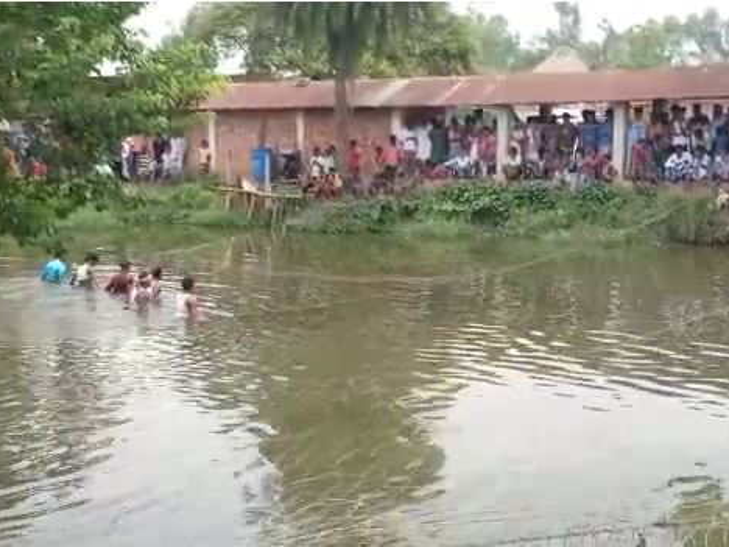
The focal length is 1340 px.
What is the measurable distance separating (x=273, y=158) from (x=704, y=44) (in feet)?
128

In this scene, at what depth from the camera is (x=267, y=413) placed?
12200mm

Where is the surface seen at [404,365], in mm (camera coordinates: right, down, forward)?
(432, 1000, 14533)

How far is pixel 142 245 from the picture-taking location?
2733cm

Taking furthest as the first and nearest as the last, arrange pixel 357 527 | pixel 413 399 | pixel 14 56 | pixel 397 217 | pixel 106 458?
pixel 397 217
pixel 413 399
pixel 106 458
pixel 357 527
pixel 14 56

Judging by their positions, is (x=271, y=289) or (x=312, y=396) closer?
(x=312, y=396)

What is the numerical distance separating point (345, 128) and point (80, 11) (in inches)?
942

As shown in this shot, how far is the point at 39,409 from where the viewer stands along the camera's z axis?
12.3 m

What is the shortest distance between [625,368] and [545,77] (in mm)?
17554

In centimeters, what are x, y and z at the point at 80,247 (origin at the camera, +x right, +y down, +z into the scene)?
(-572, -53, 2688)

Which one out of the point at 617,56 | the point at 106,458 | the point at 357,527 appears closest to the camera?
the point at 357,527

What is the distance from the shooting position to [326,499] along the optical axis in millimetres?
9632

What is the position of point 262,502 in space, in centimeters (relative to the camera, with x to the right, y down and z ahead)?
(-73, 164, 955)

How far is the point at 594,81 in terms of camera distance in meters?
30.0

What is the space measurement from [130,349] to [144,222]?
15.9 meters

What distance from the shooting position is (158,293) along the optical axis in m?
18.3

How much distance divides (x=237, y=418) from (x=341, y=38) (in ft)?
54.8

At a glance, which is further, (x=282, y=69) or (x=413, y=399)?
(x=282, y=69)

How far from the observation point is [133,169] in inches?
1344

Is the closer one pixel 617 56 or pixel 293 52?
pixel 293 52

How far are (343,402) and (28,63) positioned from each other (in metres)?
6.01

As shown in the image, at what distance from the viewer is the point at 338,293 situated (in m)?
20.2

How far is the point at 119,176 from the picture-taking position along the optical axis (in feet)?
27.6
